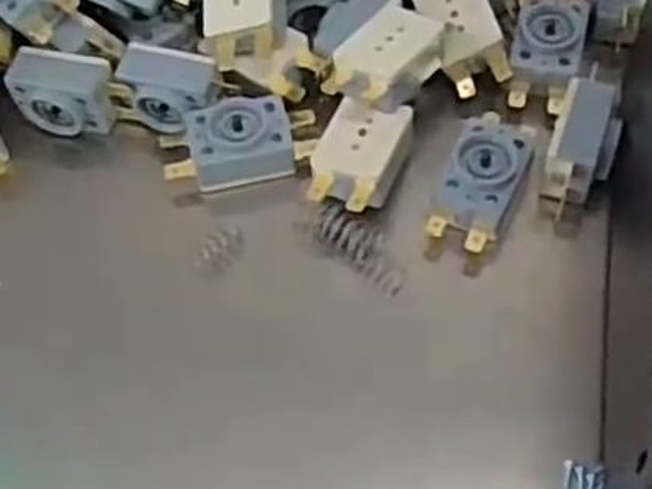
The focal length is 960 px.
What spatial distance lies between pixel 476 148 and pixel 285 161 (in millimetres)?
70

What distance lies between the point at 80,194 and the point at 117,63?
0.177 ft

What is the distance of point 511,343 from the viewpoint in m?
0.33

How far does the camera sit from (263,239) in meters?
0.36

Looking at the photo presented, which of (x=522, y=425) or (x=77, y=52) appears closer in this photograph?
(x=522, y=425)

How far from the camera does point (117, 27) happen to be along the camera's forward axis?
37.9 cm

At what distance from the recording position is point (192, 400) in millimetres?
336

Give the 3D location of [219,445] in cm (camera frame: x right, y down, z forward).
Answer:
(-3.6, 6.7, 32.5)

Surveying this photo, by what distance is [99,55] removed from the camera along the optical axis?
1.227 ft

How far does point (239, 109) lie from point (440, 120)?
0.270 feet

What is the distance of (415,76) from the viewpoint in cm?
34.5

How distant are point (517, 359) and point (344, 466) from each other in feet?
0.22

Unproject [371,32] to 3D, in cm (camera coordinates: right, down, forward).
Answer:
(1.7, -7.8, 34.9)

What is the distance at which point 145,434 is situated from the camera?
32.7 cm

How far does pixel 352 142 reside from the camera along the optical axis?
34.0 centimetres

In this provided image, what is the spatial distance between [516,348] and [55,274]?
17.2cm

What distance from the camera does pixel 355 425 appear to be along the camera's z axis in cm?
32.6

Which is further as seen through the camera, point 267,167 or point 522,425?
point 267,167

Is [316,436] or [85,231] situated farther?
[85,231]

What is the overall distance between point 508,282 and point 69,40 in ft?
0.63

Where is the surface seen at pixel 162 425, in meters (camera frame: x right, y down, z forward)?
(-0.055, 0.061, 0.329)
